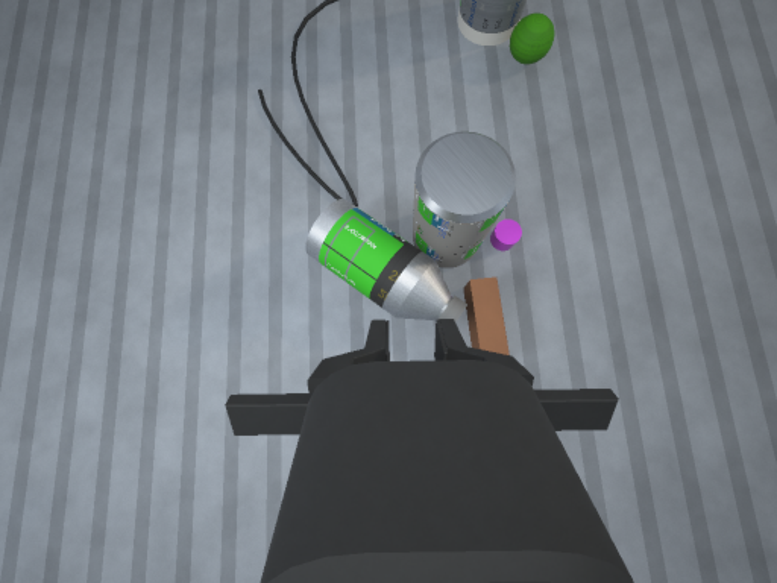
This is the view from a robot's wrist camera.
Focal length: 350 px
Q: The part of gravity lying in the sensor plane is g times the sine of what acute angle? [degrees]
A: 11
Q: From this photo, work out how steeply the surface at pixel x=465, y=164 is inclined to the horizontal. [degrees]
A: 0
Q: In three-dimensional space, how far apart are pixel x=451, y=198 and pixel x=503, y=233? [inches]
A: 4.7
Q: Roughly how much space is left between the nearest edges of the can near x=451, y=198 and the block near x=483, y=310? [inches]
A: 0.8
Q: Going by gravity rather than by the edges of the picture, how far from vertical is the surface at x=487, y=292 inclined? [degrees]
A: 90
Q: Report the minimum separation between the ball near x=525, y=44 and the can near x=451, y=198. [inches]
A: 6.6
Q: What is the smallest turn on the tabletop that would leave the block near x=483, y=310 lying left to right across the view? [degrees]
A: 84
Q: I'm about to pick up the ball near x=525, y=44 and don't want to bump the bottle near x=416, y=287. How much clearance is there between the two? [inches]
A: 9.1
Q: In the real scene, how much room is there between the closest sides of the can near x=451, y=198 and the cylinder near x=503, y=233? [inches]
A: 0.4
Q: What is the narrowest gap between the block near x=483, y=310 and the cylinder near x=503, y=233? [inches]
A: 1.5
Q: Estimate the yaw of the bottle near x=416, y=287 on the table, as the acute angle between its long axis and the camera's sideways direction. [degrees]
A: 36
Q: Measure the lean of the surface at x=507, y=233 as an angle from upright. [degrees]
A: 89
